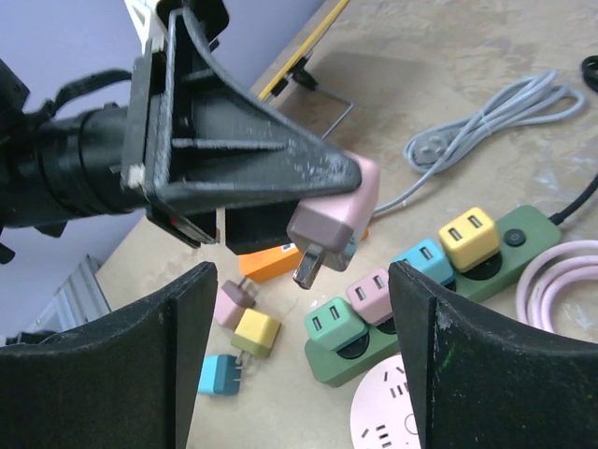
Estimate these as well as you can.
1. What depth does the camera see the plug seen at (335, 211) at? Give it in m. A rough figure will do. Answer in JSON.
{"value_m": 0.15}
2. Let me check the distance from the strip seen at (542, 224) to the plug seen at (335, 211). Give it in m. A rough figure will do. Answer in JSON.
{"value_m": 0.24}
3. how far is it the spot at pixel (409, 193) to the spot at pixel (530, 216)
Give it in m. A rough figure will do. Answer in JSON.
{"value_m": 0.12}
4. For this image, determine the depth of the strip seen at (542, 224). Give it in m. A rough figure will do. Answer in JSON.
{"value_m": 0.31}
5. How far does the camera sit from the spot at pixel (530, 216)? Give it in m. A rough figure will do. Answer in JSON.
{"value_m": 0.31}
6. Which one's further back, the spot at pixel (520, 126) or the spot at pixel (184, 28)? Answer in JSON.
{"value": "spot at pixel (520, 126)"}
